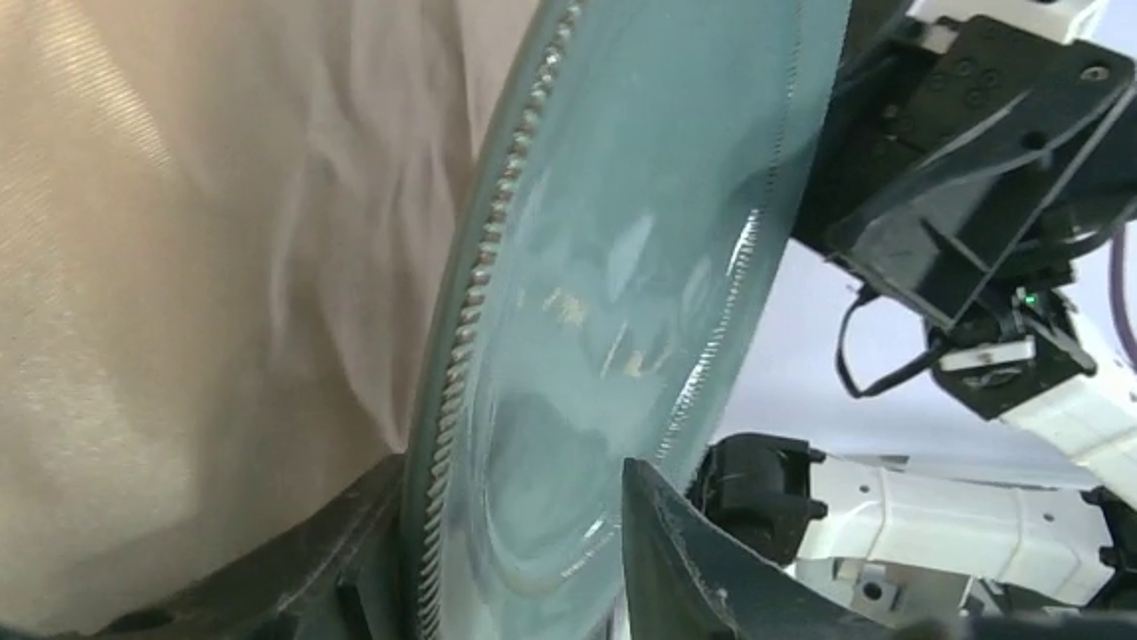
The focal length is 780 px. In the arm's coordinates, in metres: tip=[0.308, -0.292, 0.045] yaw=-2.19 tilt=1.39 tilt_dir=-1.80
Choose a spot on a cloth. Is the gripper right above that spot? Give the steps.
Cloth: pixel (205, 111)
Where the gripper would land: (352, 443)
Error right in the picture: about -0.024 m
Error up in the picture: about 0.069 m
Picture right, in the arm's axes = (cos(yaw), sin(yaw)) = (cos(-2.19), sin(-2.19)) = (-0.580, -0.814)
Picture up, in the arm's axes = (-sin(yaw), cos(yaw)) = (0.814, -0.580)
Move = error right * picture right + error up * picture up = -0.024 * (-0.580, -0.814) + 0.069 * (0.814, -0.580) = (0.070, -0.020) m
New position = tip + move = (0.308, -0.292) + (0.070, -0.020) = (0.378, -0.312) m
Length of the move = sqrt(0.070^2 + (-0.020)^2) = 0.073 m
Lined up (within 0.02 m)? 0.073 >= 0.02, so no
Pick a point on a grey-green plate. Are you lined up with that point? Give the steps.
Grey-green plate: pixel (644, 161)
Where the gripper would land: (352, 443)
Error right in the picture: about 0.059 m
Error up in the picture: about 0.046 m
Picture right, in the arm's axes = (cos(yaw), sin(yaw)) = (cos(-2.19), sin(-2.19)) = (-0.580, -0.814)
Picture up, in the arm's axes = (-sin(yaw), cos(yaw)) = (0.814, -0.580)
Move = error right * picture right + error up * picture up = 0.059 * (-0.580, -0.814) + 0.046 * (0.814, -0.580) = (0.003, -0.075) m
New position = tip + move = (0.308, -0.292) + (0.003, -0.075) = (0.311, -0.367) m
Length of the move = sqrt(0.003^2 + (-0.075)^2) = 0.075 m
Lined up (within 0.02 m)? 0.075 >= 0.02, so no
